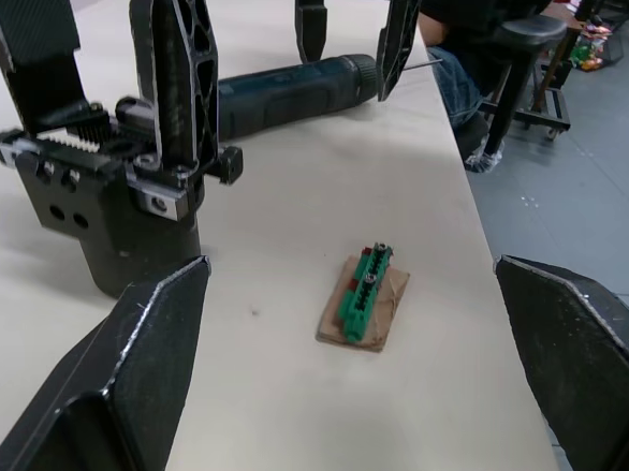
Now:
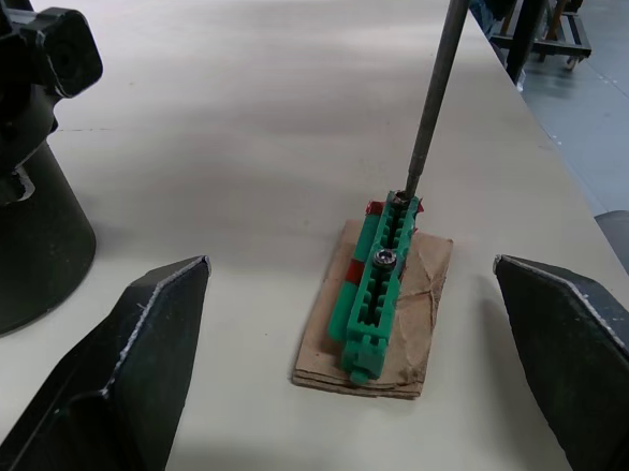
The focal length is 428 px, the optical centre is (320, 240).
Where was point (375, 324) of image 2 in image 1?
[362, 310]
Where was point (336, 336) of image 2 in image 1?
[342, 316]
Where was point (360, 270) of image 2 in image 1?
[356, 284]
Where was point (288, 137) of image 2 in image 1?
[314, 200]
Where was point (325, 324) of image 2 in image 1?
[335, 312]
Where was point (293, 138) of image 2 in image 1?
[318, 202]
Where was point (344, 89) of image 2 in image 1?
[352, 169]
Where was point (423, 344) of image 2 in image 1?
[386, 326]
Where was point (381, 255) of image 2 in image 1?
[368, 277]
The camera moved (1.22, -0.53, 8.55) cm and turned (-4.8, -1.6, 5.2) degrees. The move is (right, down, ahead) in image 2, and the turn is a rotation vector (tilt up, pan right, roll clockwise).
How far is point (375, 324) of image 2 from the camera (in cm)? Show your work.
Match in image 1: (362, 310)
Lens distortion: small
Corrected for the turn = (362, 310) rotated by (4.8, 1.6, -5.2) degrees = (378, 269)
Disparity in y = 269 - 324 = -55 px
Pixels from centre = 269 - 240 = 29 px
Depth = (focal length × move down - pixels from centre × move ahead) / disparity = (428 × (-0.53) - 29 × 8.55) / (-55) = (-226.84 - 247.95) / (-55) = -474.79 / (-55) = 8.6 cm
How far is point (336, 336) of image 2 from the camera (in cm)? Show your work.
Match in image 1: (342, 316)
Lens distortion: small
Corrected for the turn = (342, 316) rotated by (4.8, 1.6, -5.2) degrees = (359, 277)
Disparity in y = 277 - 336 = -59 px
Pixels from centre = 277 - 240 = 37 px
Depth = (focal length × move down - pixels from centre × move ahead) / disparity = (428 × (-0.53) - 37 × 8.55) / (-59) = (-226.84 - 316.35) / (-59) = -543.19 / (-59) = 9.2 cm
